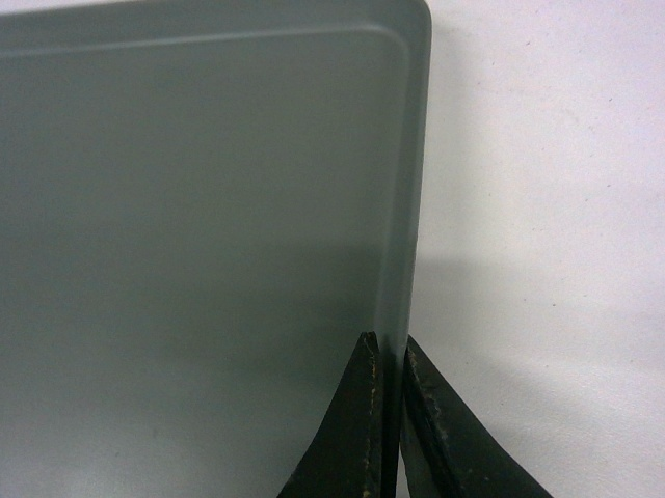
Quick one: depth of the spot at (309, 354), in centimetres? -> About 11.4 cm from the camera.
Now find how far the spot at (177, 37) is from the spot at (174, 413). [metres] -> About 0.168 m, straight-line.
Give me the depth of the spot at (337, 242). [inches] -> It's 5.0 in away.
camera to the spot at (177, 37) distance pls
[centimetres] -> It's 19.3 cm away.
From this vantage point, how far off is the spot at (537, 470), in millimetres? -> I'd say 104 mm.
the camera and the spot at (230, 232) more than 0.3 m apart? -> No
